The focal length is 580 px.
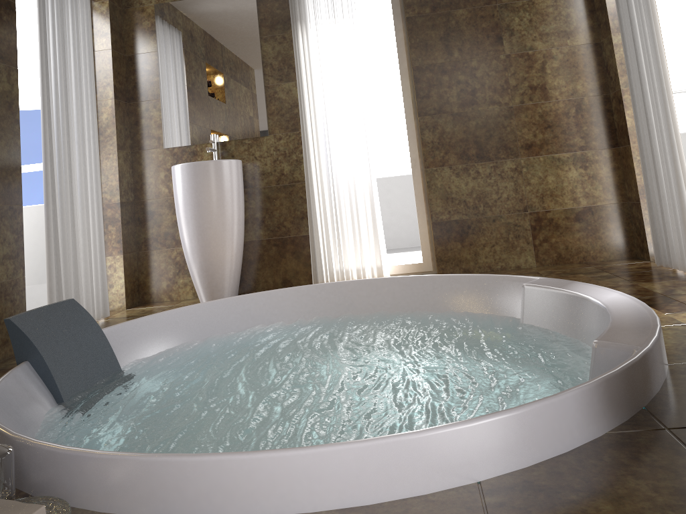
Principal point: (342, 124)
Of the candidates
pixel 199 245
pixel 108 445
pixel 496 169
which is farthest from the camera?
pixel 496 169

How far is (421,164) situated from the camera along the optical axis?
4.05 metres

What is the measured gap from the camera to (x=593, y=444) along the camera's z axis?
37.8 inches

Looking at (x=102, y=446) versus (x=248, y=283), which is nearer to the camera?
(x=102, y=446)

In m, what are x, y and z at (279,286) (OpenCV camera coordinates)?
(-0.44, 1.11, 3.94)

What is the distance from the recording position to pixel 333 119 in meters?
4.03

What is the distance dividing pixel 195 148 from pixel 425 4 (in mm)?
1920

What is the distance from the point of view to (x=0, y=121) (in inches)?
112

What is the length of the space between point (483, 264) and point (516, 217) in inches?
14.9

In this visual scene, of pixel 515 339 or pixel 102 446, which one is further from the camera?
pixel 515 339

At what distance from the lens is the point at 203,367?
1846 millimetres

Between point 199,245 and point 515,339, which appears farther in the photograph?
point 199,245

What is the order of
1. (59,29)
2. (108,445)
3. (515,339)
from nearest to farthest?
1. (108,445)
2. (515,339)
3. (59,29)

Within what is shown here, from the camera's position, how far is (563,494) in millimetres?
816

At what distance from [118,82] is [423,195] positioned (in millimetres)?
2289

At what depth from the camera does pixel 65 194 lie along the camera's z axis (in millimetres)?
3233

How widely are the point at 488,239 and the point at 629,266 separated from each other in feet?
2.75

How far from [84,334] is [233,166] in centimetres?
192

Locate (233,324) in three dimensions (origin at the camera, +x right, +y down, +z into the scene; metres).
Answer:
(-0.45, 0.82, 2.37)

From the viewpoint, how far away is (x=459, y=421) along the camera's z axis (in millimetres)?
892

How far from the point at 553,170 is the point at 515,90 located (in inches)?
22.9

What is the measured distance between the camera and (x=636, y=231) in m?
3.68

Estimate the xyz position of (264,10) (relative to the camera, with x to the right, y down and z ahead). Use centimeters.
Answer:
(-57, -82, 418)
